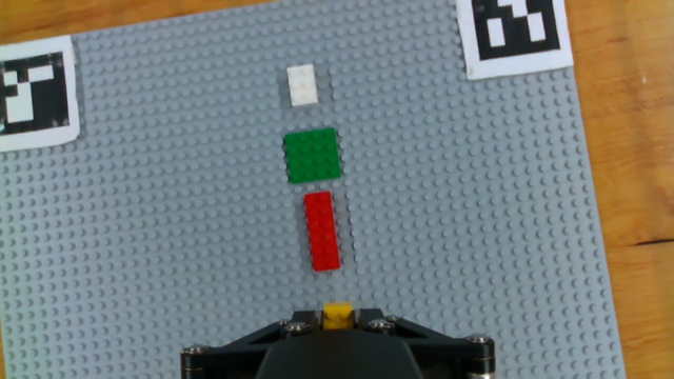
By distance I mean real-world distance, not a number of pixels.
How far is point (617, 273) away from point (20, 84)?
39.5 cm

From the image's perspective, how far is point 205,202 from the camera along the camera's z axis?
302mm

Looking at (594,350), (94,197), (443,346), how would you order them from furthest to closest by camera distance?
(94,197), (594,350), (443,346)

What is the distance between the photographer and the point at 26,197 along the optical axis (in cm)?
31.0

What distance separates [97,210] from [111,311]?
65mm

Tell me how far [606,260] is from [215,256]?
237 mm

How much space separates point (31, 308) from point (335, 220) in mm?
204

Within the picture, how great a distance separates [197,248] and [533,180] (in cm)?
21.2

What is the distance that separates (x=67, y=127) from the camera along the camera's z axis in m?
0.309

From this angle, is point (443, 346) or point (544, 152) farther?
point (544, 152)

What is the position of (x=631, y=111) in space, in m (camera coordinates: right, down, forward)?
(0.177, -0.052, 0.291)

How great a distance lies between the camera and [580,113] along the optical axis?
291 mm

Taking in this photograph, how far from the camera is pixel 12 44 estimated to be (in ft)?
1.033

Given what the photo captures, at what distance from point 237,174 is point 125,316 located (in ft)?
0.370

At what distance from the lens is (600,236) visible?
28.6 centimetres

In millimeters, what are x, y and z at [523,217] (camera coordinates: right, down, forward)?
(111, 13, 290)

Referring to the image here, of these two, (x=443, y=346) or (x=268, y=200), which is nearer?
(x=443, y=346)

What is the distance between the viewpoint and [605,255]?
285 millimetres

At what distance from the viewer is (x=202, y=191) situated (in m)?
0.303

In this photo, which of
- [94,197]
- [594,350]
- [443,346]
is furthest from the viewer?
[94,197]

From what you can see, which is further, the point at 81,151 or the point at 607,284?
the point at 81,151

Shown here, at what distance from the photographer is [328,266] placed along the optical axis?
0.937ft

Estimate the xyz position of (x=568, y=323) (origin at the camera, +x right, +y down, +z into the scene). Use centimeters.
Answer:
(13.4, 7.5, 28.3)
